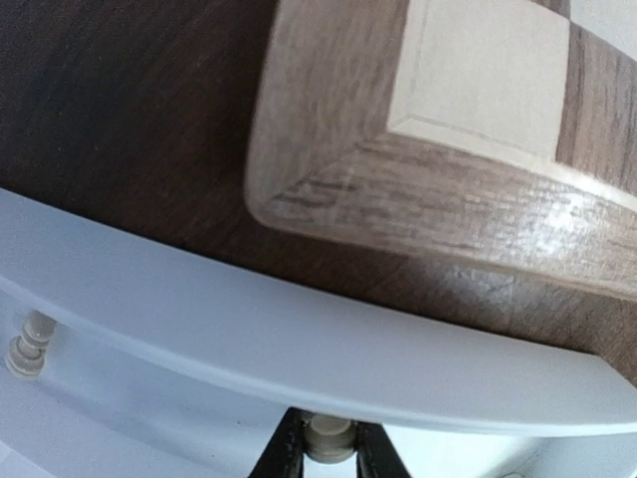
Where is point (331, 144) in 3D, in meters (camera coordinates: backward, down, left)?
(-0.053, -0.017, -0.001)

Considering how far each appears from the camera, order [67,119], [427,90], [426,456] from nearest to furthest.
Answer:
[427,90], [67,119], [426,456]

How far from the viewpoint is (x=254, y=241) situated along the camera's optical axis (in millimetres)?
83

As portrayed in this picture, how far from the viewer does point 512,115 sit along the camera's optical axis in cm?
5.0

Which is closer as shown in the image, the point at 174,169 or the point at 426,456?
the point at 174,169

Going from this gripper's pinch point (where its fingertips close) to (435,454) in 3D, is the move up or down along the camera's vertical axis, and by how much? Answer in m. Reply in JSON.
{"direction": "down", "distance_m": 0.019}

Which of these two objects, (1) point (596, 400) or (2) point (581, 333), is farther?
(2) point (581, 333)

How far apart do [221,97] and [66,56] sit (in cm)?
5.7

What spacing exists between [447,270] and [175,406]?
9.4 cm

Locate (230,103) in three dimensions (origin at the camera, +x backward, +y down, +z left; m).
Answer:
(-0.074, -0.035, 0.023)

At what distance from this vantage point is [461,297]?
8.6cm

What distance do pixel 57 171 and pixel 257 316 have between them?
79 millimetres

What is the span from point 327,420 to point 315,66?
0.263 feet

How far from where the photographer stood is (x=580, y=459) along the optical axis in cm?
8.2

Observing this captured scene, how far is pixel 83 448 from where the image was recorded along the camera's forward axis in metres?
0.094

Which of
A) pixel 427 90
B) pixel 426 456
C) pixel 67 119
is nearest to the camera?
pixel 427 90

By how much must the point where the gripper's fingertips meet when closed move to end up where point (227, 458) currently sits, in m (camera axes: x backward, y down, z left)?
(-0.008, 0.022, 0.037)

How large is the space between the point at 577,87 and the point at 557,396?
6.7 centimetres

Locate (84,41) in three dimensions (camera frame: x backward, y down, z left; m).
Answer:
(-0.067, -0.061, 0.071)

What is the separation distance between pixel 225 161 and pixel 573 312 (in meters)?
0.114

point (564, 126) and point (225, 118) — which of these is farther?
point (225, 118)

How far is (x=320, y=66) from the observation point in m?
0.049

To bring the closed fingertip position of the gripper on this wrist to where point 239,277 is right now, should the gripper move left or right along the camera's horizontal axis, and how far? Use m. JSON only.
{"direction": "left", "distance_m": 0.022}

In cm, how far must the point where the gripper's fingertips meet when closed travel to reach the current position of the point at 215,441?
4.2

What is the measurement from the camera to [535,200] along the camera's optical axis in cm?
5.4

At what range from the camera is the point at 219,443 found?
98mm

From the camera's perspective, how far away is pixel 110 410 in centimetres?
9.7
